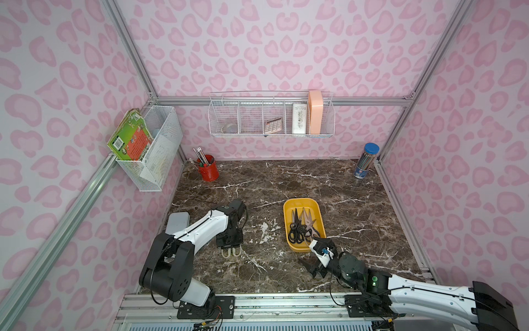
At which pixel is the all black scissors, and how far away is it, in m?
(297, 229), 0.916 m
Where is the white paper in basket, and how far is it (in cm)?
(159, 152), 87.1 cm
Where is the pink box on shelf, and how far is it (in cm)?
(316, 104), 83.0 cm
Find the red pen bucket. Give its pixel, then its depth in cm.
(210, 173), 115.2 cm
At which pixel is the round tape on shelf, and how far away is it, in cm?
(228, 128), 94.5 cm
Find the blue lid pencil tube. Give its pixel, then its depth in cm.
(371, 149), 100.1 cm
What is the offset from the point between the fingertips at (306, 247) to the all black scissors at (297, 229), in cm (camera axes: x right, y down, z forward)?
-1.6, -3.3, 13.9
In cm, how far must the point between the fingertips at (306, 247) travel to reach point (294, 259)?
12.3
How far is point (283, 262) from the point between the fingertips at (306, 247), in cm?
14.4
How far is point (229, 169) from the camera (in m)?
1.189
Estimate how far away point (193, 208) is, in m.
1.029
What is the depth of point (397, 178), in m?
1.140
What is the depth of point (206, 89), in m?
0.950
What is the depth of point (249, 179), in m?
1.144
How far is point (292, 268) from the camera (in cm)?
84.1
